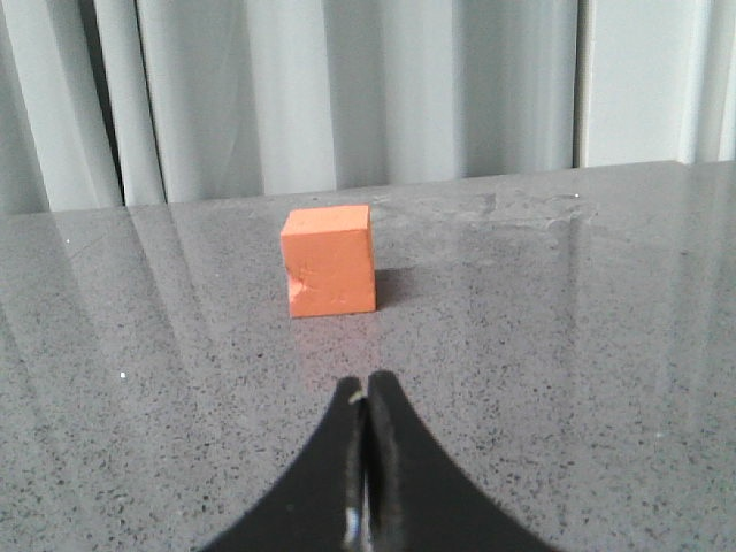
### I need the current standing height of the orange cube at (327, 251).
6.2 centimetres

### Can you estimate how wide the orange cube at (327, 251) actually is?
5.9 centimetres

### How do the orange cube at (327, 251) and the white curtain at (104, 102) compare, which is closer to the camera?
The orange cube

